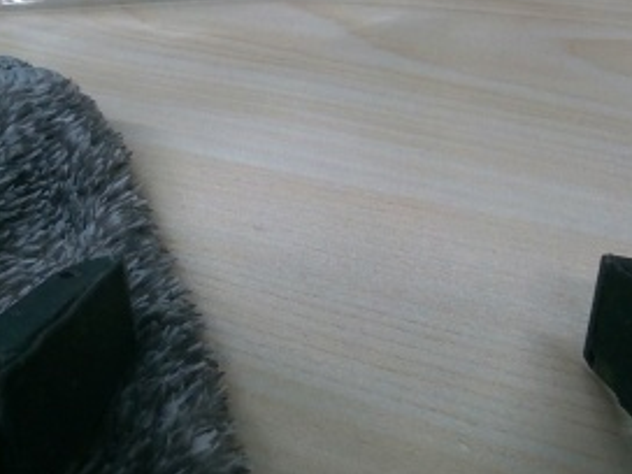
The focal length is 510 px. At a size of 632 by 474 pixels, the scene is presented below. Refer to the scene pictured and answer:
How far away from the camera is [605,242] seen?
0.11 meters

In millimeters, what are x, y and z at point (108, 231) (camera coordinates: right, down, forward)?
(-43, -1, 104)

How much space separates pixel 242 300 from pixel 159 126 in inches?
2.49

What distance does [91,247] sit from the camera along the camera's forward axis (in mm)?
102

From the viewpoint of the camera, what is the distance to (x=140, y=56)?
165 millimetres

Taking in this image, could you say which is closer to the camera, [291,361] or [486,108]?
[291,361]

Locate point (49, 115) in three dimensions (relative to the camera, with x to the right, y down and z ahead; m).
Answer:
(-0.065, -0.030, 0.123)

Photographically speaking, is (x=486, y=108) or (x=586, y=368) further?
(x=486, y=108)

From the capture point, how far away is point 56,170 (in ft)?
0.38

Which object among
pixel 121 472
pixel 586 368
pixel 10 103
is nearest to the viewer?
pixel 121 472

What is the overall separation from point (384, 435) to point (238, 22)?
0.14m

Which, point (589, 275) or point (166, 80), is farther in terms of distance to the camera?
point (166, 80)

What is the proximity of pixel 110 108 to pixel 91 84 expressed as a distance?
0.01m

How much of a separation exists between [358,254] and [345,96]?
0.05 metres

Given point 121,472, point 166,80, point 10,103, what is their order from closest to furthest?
point 121,472, point 10,103, point 166,80

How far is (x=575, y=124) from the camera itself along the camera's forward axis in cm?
13.2

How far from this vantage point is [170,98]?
0.15 metres

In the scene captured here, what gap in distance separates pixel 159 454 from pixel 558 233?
0.10 m

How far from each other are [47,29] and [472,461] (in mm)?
189

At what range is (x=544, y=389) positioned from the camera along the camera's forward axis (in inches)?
3.87

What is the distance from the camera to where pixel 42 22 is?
181 millimetres

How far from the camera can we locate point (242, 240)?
0.12 meters

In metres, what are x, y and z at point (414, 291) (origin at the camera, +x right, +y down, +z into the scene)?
(0.022, 0.012, 0.112)
